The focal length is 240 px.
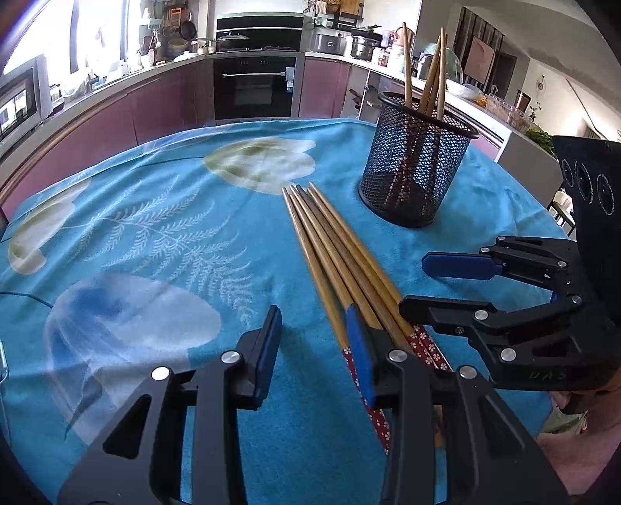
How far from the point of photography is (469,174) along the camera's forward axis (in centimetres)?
30.7

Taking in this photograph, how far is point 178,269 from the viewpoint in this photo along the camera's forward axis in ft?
0.460

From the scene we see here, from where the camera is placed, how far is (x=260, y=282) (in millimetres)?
144

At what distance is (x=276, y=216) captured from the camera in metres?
0.185

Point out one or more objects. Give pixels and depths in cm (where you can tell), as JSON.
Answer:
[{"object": "loose chopsticks", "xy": [333, 248], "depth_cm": 16.6}, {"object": "blue tablecloth", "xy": [155, 232], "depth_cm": 15.8}, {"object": "black mesh holder", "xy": [415, 175]}]

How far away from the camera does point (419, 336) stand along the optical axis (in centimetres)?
12.6

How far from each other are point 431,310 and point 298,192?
0.147m

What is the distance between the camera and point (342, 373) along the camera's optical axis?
11.3 cm

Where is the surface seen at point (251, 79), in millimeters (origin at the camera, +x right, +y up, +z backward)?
(-562, 1560, -1722)

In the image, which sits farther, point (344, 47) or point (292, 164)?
point (344, 47)

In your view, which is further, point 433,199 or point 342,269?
point 433,199

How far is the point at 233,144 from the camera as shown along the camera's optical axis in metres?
0.255

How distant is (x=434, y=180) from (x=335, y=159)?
0.127m

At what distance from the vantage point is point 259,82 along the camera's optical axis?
176.0 cm

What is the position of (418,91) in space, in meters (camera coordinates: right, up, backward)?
(0.476, 0.724, -0.829)

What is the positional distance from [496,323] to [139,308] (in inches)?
7.72

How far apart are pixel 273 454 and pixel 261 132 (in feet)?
1.067

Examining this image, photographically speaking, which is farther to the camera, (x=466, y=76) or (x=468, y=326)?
(x=466, y=76)
